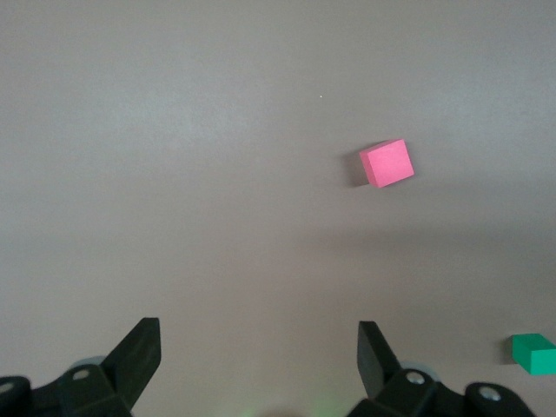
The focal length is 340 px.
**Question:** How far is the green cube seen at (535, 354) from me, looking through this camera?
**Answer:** 59.1 centimetres.

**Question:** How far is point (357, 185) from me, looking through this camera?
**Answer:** 58.8 centimetres.

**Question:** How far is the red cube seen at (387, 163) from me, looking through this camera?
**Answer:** 52.1 centimetres.

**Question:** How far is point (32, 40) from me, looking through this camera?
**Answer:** 55.3 centimetres.

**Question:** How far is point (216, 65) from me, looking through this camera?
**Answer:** 55.5 centimetres.

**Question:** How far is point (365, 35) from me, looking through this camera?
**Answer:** 54.1 centimetres.

